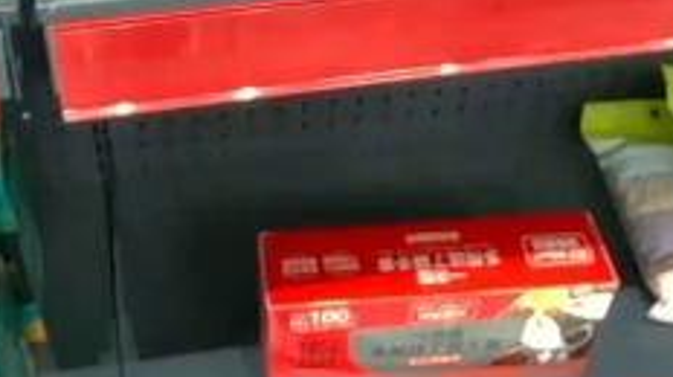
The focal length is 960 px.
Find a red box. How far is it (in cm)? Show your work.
Position in the image: (459, 303)
Opposite edges: (266, 318), (613, 295)
Size in pixels = sqrt((613 - 266)^2 + (318 - 295)^2) = 348 px
True size ≈ 23.5 cm
Depth = focal length * true size / size in pixels = 960 * 23.5 / 348 = 64.8 cm
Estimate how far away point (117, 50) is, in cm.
37.4
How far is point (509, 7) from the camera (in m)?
0.39
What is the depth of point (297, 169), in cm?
87.6
